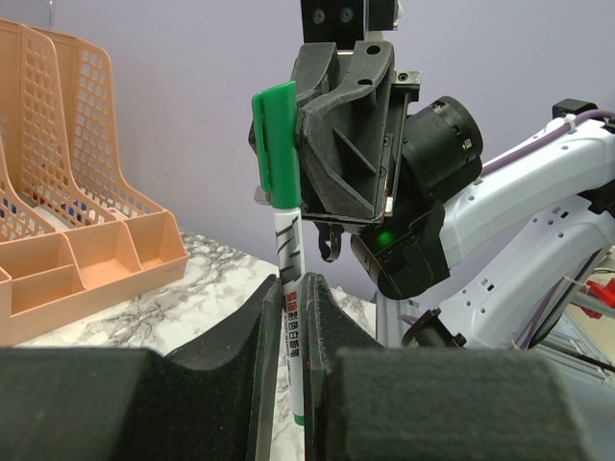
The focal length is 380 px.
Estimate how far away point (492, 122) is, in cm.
60.9
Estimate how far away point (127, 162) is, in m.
0.745
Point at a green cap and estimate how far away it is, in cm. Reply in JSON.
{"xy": [274, 106], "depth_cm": 12.2}
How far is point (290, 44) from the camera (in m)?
0.621
